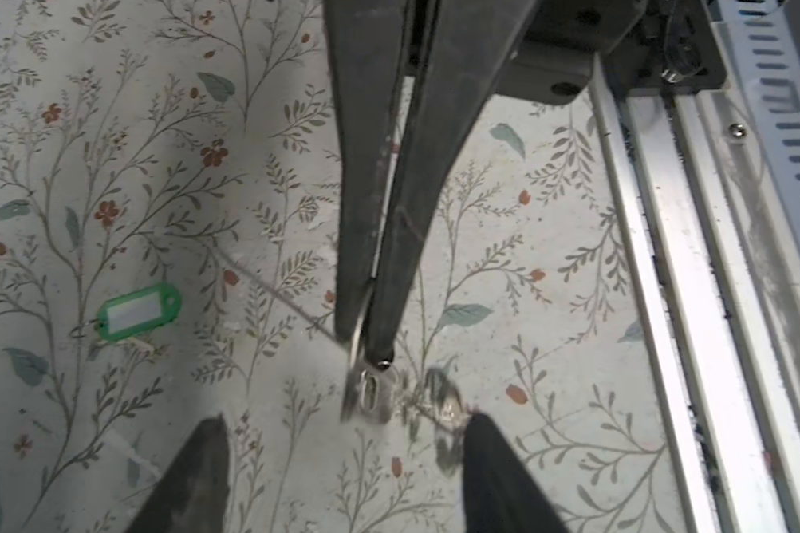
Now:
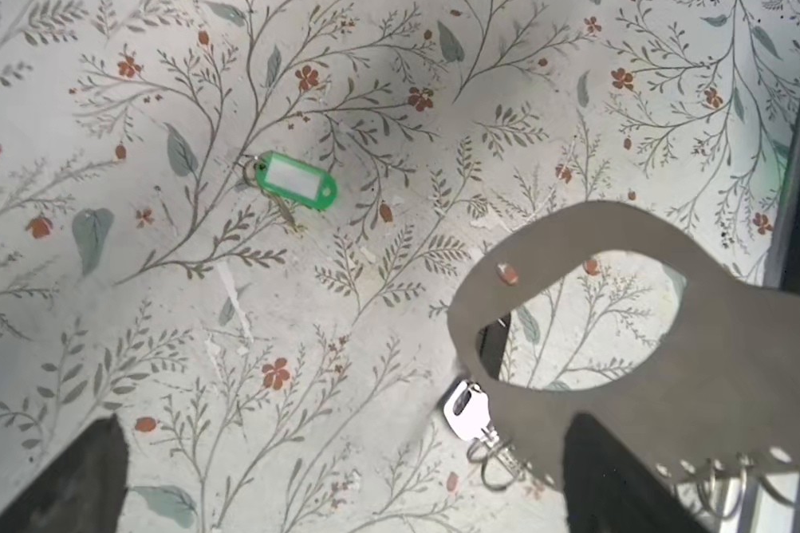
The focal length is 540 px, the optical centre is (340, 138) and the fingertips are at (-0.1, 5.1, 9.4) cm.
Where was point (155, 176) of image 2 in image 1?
[16, 402]
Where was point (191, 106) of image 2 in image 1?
[18, 317]
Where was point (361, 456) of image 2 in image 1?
[308, 505]
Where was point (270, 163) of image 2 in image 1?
[108, 314]
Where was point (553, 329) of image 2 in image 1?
[423, 266]
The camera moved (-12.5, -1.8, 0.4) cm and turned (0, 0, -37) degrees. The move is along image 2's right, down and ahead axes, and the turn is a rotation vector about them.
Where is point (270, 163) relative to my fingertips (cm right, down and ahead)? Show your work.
Match in image 1: (108, 314)
Lens distortion: small
Without the rotation = (108, 314) rotated by (0, 0, 37) degrees = (49, 139)
Shift in x = 49 − 270 = -221 px
Pixels from centre = 49 − 340 = -291 px
Depth = (focal length × move right − pixels from centre × move ahead) ÷ shift = (540 × (-12.5) − (-291) × 0.4) ÷ (-221) = (-6750 − (-116.4)) ÷ (-221) = -6633.6 ÷ (-221) = 30.0 cm
Right of the camera = (x − centre x) × depth ÷ focal length = (270 − 340) × 30.0 ÷ 540 = -3.9 cm
Down from the camera = (y − centre y) × depth ÷ focal length = (163 − 138) × 30.0 ÷ 540 = 1.4 cm
Offset = (right, down, depth) − fingertips = (-3.9, 1.4, 30.0) − (-0.1, 5.1, 9.4) = (-3.8, -3.7, 20.6) cm
Is that point where the fingertips would close? no
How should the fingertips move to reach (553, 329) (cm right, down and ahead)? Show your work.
Match in image 1: (423, 266)
Lens distortion: small
Without the rotation = (423, 266) rotated by (0, 0, 37) degrees = (329, 290)
Shift in x = 329 − 553 = -224 px
Pixels from centre = 329 − 340 = -11 px
Depth = (focal length × move right − pixels from centre × move ahead) ÷ shift = (540 × (-12.5) − (-11) × 0.4) ÷ (-224) = (-6750 − (-4.4)) ÷ (-224) = -6745.6 ÷ (-224) = 30.1 cm
Right of the camera ≈ 11.9 cm
Down from the camera ≈ 9.9 cm
Offset = (right, down, depth) − fingertips = (11.9, 9.9, 30.1) − (-0.1, 5.1, 9.4) = (12.0, 4.8, 20.7) cm
Is that point where the fingertips would close? no
